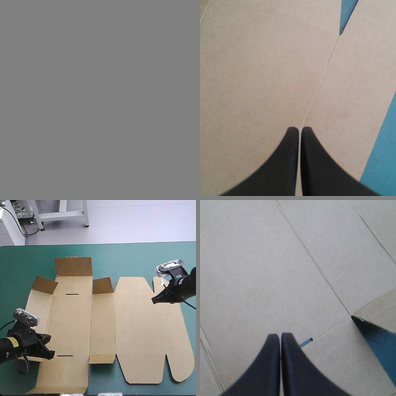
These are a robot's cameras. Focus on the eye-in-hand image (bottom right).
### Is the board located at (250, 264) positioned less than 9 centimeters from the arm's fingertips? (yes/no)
no

